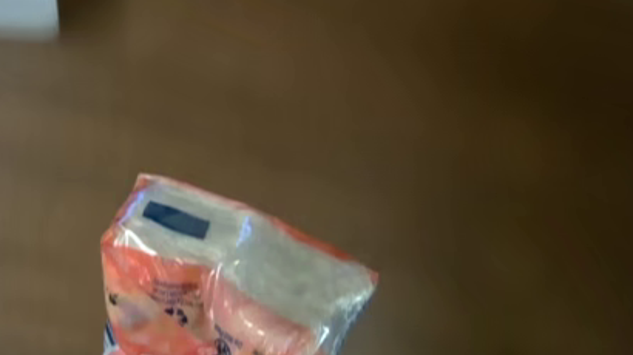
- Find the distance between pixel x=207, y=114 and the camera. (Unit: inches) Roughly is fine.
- 14in.
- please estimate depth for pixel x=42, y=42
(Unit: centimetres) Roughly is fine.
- 31cm.
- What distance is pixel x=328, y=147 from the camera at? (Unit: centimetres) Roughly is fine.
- 39cm.
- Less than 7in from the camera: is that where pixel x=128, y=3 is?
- No.
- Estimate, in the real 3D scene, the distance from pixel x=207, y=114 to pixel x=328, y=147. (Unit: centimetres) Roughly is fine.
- 10cm.
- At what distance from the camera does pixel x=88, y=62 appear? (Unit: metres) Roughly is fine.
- 0.32m.
